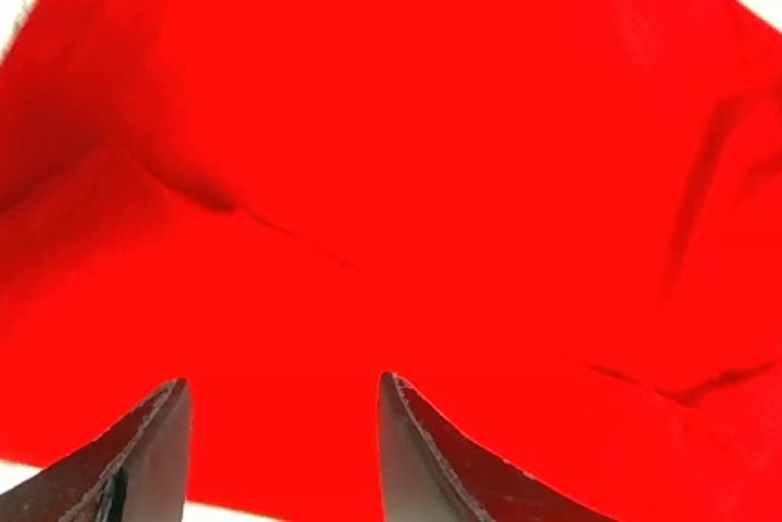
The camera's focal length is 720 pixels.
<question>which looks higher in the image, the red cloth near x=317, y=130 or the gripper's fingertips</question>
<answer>the red cloth near x=317, y=130</answer>
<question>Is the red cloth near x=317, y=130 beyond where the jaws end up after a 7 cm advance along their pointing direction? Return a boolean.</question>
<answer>true</answer>
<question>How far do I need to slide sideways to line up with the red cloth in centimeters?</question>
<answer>1.2 cm right</answer>
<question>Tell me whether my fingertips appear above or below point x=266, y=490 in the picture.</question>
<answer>above</answer>
